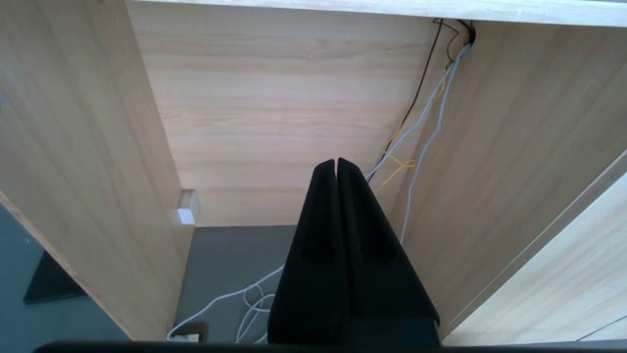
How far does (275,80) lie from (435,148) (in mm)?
450

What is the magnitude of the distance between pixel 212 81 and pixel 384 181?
602mm

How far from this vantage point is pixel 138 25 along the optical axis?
2.263 ft

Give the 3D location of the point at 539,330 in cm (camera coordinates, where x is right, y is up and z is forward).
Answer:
(57.1, -35.8, 83.2)

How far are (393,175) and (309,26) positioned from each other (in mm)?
530

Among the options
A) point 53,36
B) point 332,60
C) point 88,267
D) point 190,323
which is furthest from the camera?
point 190,323

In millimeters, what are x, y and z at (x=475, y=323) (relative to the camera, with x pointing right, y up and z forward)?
(382, -315, 769)

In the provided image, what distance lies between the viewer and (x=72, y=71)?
510mm

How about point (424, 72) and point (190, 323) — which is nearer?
point (424, 72)

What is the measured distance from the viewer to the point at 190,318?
990mm

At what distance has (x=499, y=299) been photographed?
0.687 metres

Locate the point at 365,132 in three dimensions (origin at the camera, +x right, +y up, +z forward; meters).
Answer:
(0.157, 0.153, 0.943)

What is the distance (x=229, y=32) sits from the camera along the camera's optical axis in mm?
715

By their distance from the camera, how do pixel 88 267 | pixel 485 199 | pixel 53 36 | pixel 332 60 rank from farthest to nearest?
1. pixel 332 60
2. pixel 485 199
3. pixel 88 267
4. pixel 53 36

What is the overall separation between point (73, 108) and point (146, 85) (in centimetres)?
27.3

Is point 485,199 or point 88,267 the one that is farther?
point 485,199

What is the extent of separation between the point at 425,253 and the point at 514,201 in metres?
0.360

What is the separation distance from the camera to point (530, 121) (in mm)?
573

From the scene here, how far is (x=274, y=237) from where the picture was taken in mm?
1178

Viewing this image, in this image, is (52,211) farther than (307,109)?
No

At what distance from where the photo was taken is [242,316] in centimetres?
100.4

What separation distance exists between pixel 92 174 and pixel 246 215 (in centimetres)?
62.4

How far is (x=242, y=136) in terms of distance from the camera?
3.006 ft
